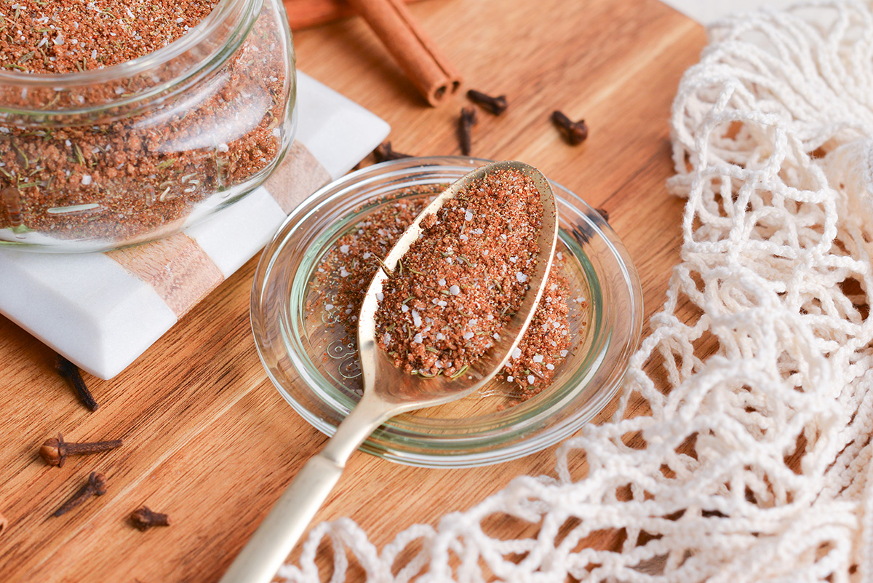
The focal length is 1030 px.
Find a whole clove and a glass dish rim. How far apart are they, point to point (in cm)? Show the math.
Whole clove: pixel (71, 448), depth ≈ 22.0 cm
Glass dish rim: pixel (424, 439), depth ≈ 21.7 cm
Gap across the image ≈ 7.6 cm
Depth gap = 22.0 − 21.7 = 0.3 cm
Straight-line distance = √(gap across the image² + depth gap²) = √(7.6² + 0.3²) = 7.6 cm
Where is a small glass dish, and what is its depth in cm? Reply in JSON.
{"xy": [471, 416], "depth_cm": 22.6}
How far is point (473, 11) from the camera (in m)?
0.318
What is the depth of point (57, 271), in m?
0.233
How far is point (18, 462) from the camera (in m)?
0.221
